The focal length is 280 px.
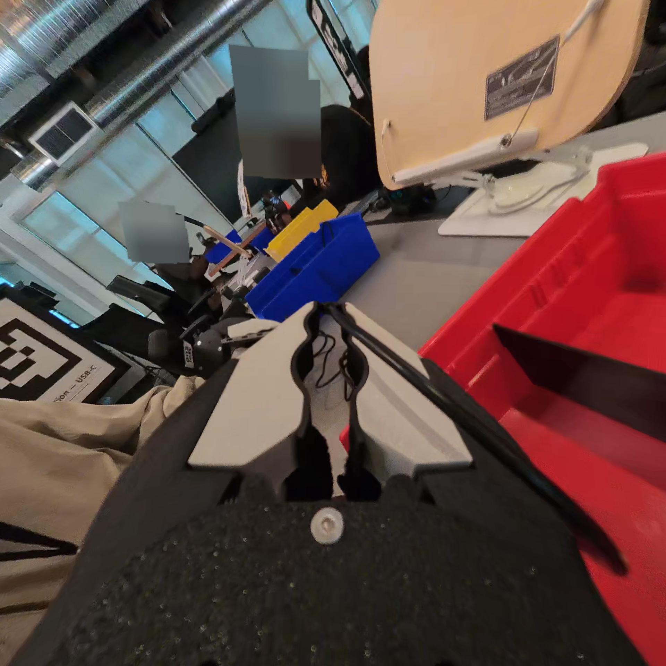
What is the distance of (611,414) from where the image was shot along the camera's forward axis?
18.2cm

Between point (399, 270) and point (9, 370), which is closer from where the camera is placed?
point (399, 270)

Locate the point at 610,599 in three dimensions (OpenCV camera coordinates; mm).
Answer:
(140, 134, 141)

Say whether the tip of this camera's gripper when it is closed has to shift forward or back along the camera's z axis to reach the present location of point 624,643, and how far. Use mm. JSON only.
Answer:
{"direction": "back", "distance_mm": 112}

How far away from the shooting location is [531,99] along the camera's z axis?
0.262 metres

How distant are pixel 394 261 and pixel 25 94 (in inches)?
151.95

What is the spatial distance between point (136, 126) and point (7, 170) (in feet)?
5.596

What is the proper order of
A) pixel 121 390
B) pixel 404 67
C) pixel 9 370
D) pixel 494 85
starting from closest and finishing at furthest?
pixel 494 85 → pixel 404 67 → pixel 9 370 → pixel 121 390

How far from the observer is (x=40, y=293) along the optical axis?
9.490 feet

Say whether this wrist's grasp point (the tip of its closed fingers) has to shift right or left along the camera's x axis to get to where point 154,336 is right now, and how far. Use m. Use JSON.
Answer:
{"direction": "left", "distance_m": 0.224}

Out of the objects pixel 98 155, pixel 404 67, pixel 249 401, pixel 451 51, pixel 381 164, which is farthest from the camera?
pixel 98 155

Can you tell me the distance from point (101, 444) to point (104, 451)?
0.94 inches

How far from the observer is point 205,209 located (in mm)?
4778

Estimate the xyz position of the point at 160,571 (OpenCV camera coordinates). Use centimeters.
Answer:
(-2.7, 3.8, 4.4)

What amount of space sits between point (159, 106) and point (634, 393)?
602.3 cm

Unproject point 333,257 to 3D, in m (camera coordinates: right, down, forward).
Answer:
(0.001, -0.151, 0.555)

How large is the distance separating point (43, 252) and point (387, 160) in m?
5.732

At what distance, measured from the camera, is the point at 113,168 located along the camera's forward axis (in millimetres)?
4251

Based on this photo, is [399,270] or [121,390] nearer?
[399,270]

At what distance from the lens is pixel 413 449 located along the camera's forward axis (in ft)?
0.218

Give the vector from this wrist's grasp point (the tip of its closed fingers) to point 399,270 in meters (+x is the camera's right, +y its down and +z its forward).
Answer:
(0.124, -0.101, 0.362)

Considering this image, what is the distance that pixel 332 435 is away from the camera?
13.38 inches

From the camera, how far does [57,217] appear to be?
4176 millimetres

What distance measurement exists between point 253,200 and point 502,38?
4.022 meters

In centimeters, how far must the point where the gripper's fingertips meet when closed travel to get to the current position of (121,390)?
420.5

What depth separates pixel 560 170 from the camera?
402mm
